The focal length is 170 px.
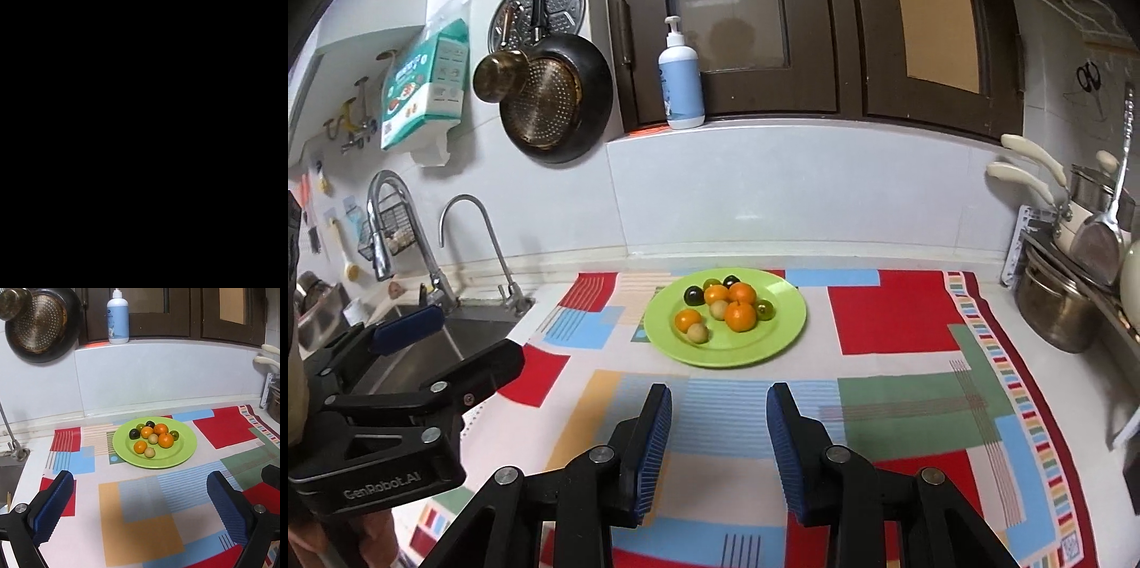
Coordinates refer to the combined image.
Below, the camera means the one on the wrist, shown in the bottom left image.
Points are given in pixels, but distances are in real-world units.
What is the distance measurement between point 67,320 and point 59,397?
0.229 meters

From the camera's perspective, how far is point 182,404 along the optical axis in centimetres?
56.1

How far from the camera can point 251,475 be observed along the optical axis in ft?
1.122

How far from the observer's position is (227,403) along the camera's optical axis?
1.935ft

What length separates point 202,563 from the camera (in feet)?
0.651

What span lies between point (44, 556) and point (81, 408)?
41.5 cm

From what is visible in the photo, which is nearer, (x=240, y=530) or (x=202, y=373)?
(x=240, y=530)

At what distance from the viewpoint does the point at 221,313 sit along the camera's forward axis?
0.484 metres

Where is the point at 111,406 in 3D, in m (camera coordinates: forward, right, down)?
(0.526, -0.087, -0.065)

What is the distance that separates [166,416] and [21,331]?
50.1cm

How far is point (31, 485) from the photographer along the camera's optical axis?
33.8cm

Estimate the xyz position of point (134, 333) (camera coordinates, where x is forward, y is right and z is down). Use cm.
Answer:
(48.2, -1.6, -29.1)

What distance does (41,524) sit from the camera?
6.6 centimetres

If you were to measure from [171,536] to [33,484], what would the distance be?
325mm

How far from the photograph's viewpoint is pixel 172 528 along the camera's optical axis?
0.261 meters

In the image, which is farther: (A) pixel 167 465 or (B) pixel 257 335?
(B) pixel 257 335

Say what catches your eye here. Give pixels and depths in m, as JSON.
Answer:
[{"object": "soap bottle", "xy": [117, 317], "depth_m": 0.393}, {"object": "green plate", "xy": [184, 450], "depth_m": 0.417}, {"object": "mat", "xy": [142, 529], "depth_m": 0.263}]

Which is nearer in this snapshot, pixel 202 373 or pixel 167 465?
pixel 167 465
